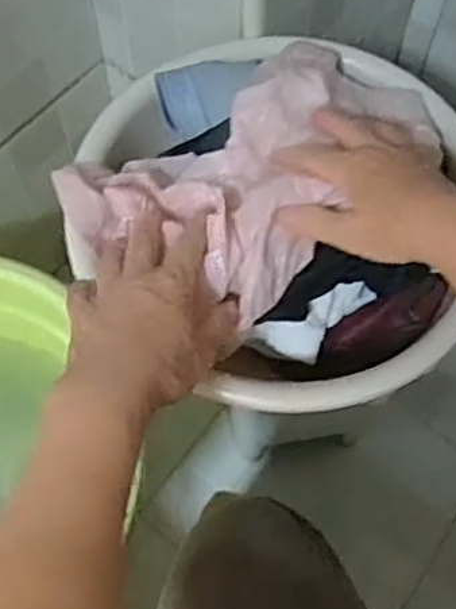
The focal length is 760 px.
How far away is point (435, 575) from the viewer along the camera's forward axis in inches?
36.39

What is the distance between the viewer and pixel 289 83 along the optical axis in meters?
0.54

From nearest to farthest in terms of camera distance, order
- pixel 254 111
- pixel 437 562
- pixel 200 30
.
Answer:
pixel 254 111 → pixel 200 30 → pixel 437 562

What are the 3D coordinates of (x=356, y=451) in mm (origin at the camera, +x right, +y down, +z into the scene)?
(165, 186, 979)

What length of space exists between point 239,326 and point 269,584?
15.6 centimetres

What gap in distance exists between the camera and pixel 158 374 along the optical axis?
40.2 centimetres

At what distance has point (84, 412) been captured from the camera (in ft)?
1.18

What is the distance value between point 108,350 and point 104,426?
0.213ft

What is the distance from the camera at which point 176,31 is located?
2.314 feet

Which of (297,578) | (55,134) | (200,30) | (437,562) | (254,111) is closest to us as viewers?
(297,578)

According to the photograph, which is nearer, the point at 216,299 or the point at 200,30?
the point at 216,299

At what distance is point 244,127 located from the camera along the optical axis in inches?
21.07

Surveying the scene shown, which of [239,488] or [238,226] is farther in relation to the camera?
[239,488]

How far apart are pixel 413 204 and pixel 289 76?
0.18 m

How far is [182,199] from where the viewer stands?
54.0cm

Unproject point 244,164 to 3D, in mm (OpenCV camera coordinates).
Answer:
(12, -100, 529)

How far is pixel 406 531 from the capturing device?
0.95 m

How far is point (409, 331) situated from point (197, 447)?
43.2 cm

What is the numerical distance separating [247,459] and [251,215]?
49.7 cm

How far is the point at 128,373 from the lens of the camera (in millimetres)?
391

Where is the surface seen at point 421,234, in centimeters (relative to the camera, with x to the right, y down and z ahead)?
(10.9, -3.9, 41.9)

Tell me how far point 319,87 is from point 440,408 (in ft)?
1.78

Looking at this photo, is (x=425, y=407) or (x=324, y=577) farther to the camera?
(x=425, y=407)
